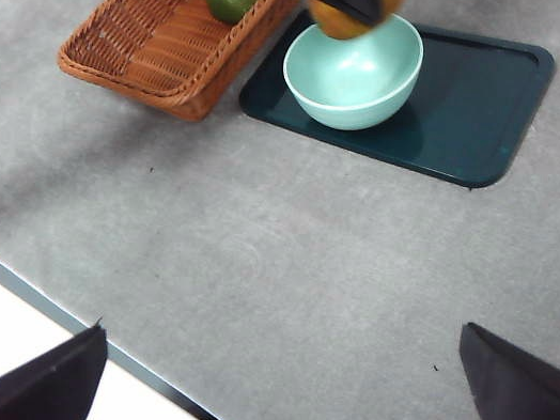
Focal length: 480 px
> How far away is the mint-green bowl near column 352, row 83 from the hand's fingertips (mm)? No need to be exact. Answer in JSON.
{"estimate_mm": 389}
